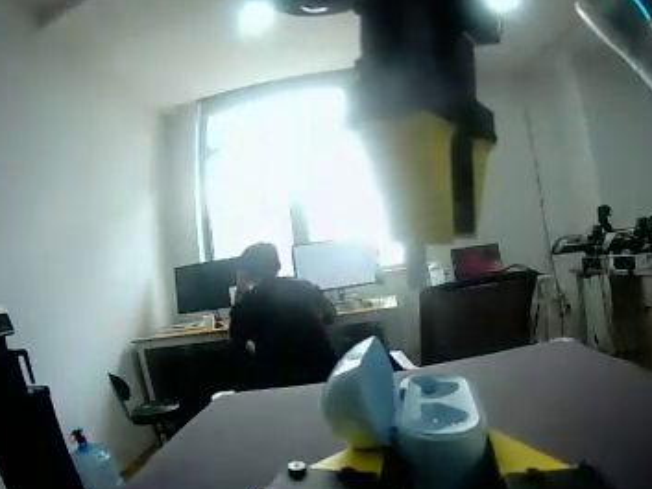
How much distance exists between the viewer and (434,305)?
1203 millimetres

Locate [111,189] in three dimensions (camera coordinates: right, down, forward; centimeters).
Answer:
(-143.9, -38.6, 227.1)

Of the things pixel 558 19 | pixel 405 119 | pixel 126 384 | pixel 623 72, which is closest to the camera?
pixel 405 119

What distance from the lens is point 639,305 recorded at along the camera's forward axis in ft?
4.805

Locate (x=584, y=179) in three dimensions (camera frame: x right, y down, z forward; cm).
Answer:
(189.7, -54.6, 243.4)

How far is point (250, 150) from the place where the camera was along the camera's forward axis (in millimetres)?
2914

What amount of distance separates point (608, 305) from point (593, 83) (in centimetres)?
183.9

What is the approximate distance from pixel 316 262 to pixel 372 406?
233.4cm

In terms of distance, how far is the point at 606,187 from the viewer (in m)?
2.333

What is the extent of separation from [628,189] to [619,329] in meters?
1.303

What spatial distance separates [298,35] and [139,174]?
1432 mm

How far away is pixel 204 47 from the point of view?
2.269 meters

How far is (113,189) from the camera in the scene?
2282 millimetres

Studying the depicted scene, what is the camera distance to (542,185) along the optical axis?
8.870 ft

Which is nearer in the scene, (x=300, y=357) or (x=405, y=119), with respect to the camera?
(x=405, y=119)

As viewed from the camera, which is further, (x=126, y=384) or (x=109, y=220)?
(x=109, y=220)

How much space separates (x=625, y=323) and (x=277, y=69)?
2.896 meters

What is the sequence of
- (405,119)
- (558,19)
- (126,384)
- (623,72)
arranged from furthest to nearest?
(623,72) > (558,19) > (126,384) > (405,119)

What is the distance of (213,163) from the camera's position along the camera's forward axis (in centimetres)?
295.8

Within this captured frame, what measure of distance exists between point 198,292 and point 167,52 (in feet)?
5.223

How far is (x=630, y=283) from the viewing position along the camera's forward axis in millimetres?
1547

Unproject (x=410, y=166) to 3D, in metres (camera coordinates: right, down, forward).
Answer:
(0.022, -0.021, 0.102)

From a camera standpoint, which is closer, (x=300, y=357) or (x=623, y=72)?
(x=300, y=357)
